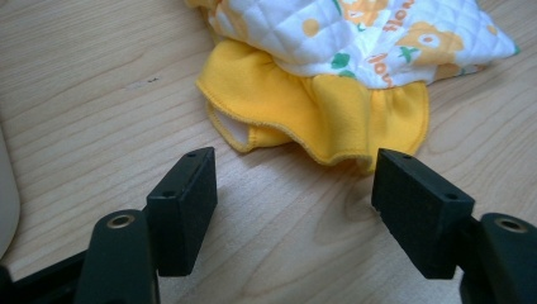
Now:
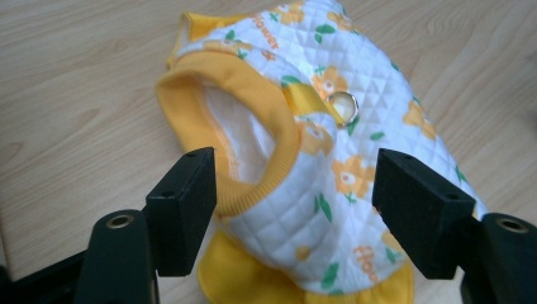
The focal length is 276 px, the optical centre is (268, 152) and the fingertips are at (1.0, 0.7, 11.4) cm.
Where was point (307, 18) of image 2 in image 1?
out of view
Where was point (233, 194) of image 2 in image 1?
out of view
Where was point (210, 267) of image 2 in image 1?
[210, 71]
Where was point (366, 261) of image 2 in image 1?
[379, 63]
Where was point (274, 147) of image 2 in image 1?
out of view
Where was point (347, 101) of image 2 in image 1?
out of view
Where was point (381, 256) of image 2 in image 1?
[396, 54]
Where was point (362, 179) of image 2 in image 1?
[371, 11]
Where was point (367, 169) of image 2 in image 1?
[376, 2]
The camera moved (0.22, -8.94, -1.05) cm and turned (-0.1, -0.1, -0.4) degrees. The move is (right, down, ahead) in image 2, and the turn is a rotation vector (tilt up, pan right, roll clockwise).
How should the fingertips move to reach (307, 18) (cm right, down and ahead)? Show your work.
Same point in image 1: out of view, so can't triangulate
Depth ≈ 19.2 cm
Right of the camera = (x − centre x) × depth ÷ focal length = (307 − 268) × 19.2 ÷ 276 = 2.7 cm
Down from the camera = (y − centre y) × depth ÷ focal length = (18 − 152) × 19.2 ÷ 276 = -9.3 cm
From the fingertips = (right, down, depth) − fingertips = (2.7, -9.3, 19.2) − (1.0, 0.7, 11.4) = (1.7, -10.0, 7.8) cm
Between the fingers? no
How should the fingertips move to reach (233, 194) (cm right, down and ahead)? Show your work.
Same point in image 1: out of view, so can't triangulate
Depth ≈ 10.1 cm
Right of the camera = (x − centre x) × depth ÷ focal length = (233 − 268) × 10.1 ÷ 276 = -1.3 cm
Down from the camera = (y − centre y) × depth ÷ focal length = (194 − 152) × 10.1 ÷ 276 = 1.5 cm
From the fingertips = (right, down, depth) − fingertips = (-1.3, 1.5, 10.1) − (1.0, 0.7, 11.4) = (-2.3, 0.8, -1.3) cm
Between the fingers? maybe
